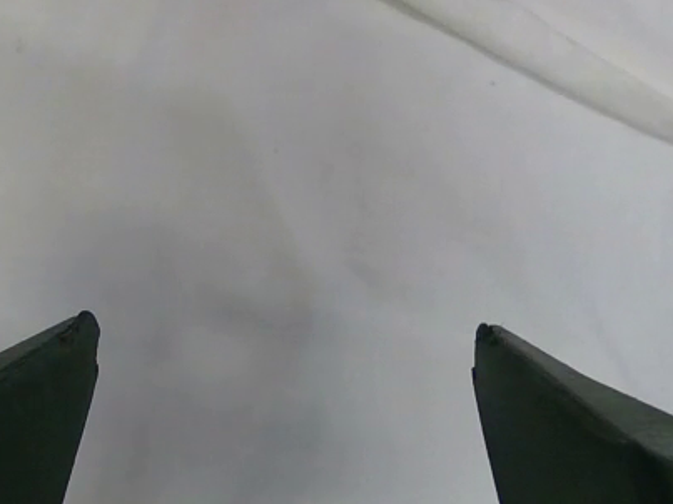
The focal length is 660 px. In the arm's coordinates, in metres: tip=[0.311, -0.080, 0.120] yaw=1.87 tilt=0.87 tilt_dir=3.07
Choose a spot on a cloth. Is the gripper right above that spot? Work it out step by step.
Cloth: pixel (309, 115)
Where the gripper would land: (185, 280)
Gap right in the image ≈ 0.050 m
Gap up in the image ≈ 0.064 m
Image right, in the arm's axes = (cos(yaw), sin(yaw)) = (cos(1.87), sin(1.87)) = (-0.295, 0.956)
Image up, in the arm's axes = (-sin(yaw), cos(yaw)) = (-0.956, -0.295)
Move = gap right · image right + gap up · image up = 0.050 · (-0.295, 0.956) + 0.064 · (-0.956, -0.295) = (-0.076, 0.029) m
Goal = tip + move = (0.311, -0.080) + (-0.076, 0.029) = (0.235, -0.051) m
Distance to move = √((-0.076)² + 0.029²) = 0.081 m
Lined up (within 0.02 m)? 0.081 ≥ 0.02, so no
